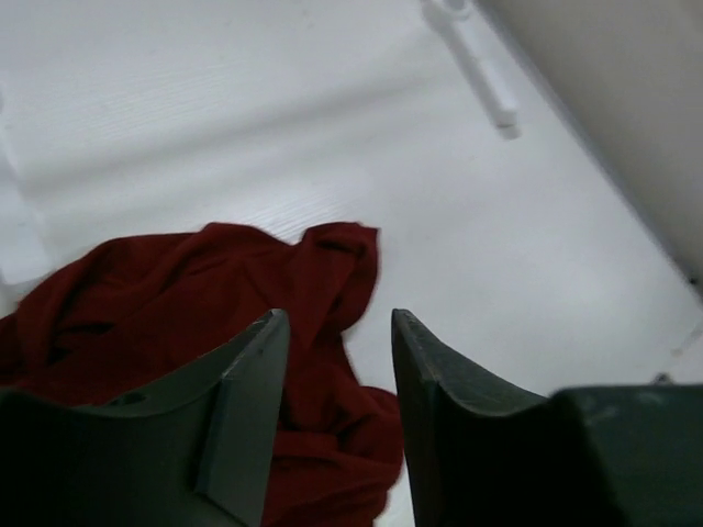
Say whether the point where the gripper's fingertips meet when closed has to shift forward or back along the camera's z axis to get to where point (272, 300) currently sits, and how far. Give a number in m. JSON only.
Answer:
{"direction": "forward", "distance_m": 0.150}

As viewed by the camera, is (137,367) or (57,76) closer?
(137,367)

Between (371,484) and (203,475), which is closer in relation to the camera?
(203,475)

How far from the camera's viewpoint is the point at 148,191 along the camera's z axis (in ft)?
1.161

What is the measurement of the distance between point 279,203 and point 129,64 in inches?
7.42

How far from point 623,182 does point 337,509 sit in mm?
557

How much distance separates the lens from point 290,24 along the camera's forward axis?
47.0 centimetres

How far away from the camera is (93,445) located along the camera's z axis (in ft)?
0.150

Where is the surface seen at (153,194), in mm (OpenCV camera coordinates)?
(-167, -62, 354)

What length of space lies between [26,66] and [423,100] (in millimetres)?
381

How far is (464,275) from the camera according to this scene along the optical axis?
0.427 meters

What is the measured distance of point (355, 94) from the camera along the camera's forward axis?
46.4cm

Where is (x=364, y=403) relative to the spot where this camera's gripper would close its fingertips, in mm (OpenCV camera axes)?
(12, 71, 130)

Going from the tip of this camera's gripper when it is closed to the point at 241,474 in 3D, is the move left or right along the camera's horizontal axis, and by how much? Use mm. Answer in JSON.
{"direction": "left", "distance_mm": 18}

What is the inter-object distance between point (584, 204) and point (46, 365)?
0.553 metres

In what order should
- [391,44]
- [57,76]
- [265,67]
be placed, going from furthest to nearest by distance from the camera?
[391,44]
[265,67]
[57,76]

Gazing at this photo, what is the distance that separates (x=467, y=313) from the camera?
1.356ft

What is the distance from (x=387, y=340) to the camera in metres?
0.377

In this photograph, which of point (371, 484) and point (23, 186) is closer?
point (371, 484)

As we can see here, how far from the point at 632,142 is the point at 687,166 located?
71mm

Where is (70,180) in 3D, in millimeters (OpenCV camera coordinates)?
(-224, -70, 336)

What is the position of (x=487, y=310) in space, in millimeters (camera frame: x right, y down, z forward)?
(130, 40, 422)

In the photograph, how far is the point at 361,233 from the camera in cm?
37.7

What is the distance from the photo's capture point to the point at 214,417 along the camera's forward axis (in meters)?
0.075

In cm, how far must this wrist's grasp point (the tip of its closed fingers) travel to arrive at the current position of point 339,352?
21.4

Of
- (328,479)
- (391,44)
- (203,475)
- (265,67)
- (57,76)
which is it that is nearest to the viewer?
(203,475)

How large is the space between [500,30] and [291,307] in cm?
54.6
